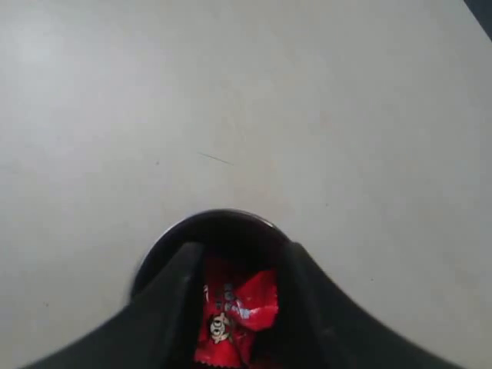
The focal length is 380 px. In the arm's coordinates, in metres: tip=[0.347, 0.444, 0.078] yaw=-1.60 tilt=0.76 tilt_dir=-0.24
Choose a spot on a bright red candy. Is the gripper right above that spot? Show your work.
Bright red candy: pixel (240, 297)
Going straight down, the gripper lands at: (221, 280)
Error right in the image ≈ 0.008 m
Error up in the image ≈ -0.007 m
Image right, in the arm's axes = (cos(yaw), sin(yaw)) = (cos(-1.60), sin(-1.60)) = (-0.029, -1.000)
Image up, in the arm's axes = (-sin(yaw), cos(yaw)) = (1.000, -0.029)
Move = error right · image right + error up · image up = 0.008 · (-0.029, -1.000) + (-0.007) · (1.000, -0.029) = (-0.007, -0.008) m
Goal = tip + move = (0.347, 0.444) + (-0.007, -0.008) = (0.340, 0.436) m
Distance to move = √((-0.007)² + (-0.008)²) = 0.011 m
Lined up (within 0.02 m)? 0.011 < 0.02, so yes
